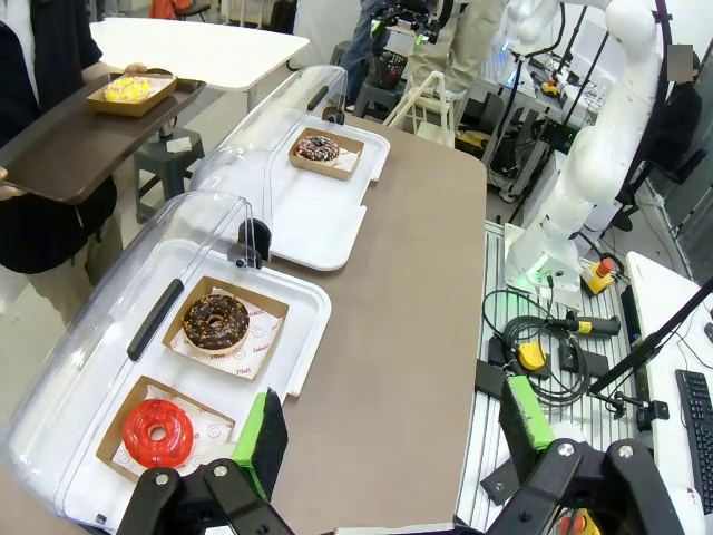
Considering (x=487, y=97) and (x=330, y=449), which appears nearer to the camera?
(x=330, y=449)

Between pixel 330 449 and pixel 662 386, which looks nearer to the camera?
pixel 330 449

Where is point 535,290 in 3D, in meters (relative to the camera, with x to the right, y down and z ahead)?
(0.445, 0.044, 0.936)

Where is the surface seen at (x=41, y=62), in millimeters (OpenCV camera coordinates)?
(-536, -358, 468)

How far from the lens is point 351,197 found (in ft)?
2.612

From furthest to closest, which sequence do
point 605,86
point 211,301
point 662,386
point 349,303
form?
1. point 605,86
2. point 662,386
3. point 349,303
4. point 211,301

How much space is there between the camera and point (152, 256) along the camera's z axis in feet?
1.321

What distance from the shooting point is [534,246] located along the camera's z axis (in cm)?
92.0

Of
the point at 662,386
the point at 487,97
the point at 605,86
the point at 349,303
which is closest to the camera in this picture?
the point at 349,303

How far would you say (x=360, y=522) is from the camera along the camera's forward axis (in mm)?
436

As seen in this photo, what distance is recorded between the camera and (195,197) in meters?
0.480

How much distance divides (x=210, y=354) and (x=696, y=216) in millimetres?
3461

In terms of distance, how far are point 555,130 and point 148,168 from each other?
2.192 m

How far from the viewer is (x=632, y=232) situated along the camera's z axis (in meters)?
2.515

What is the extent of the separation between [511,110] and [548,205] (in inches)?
57.82

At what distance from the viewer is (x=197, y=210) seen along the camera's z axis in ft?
1.517

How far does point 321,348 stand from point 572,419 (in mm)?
571

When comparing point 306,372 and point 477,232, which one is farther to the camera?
point 477,232

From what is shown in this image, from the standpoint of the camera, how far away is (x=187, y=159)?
1.610 metres

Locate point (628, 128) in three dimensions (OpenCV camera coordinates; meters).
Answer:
(0.528, -0.278, 0.621)

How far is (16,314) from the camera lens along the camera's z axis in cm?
134.8

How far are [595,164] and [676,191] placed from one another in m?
3.105

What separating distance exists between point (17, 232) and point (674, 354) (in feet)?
5.061
